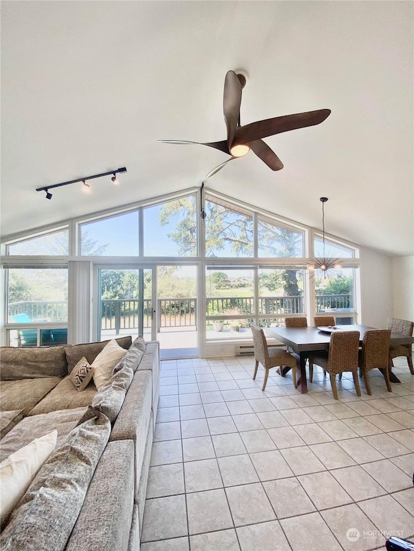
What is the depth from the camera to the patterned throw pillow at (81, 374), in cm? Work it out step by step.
Edge pixels: (90, 364), (75, 387)
Real span across the view ≈ 28.3 cm
Span in pixels = sqrt((90 - 75)^2 + (387 - 364)^2) = 27 px
Focal length ≈ 240 px
Distance from the camera = focal length * real span / span in pixels = 240 * 28.3 / 27 = 251.6 cm
